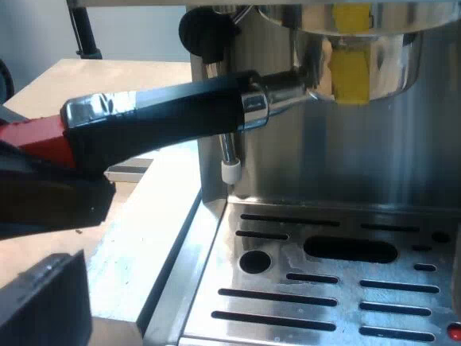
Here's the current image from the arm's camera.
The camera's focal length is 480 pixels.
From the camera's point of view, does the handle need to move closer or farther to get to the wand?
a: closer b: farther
b
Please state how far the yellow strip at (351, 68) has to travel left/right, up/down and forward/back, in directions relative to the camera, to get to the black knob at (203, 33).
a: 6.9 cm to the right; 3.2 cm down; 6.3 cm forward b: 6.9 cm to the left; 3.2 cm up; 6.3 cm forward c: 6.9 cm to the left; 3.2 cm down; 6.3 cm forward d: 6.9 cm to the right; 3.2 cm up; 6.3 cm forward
b
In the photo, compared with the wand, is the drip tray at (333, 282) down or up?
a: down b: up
a
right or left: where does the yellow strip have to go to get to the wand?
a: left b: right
a
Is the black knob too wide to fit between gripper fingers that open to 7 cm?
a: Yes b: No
b
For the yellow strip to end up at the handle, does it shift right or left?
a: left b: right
a
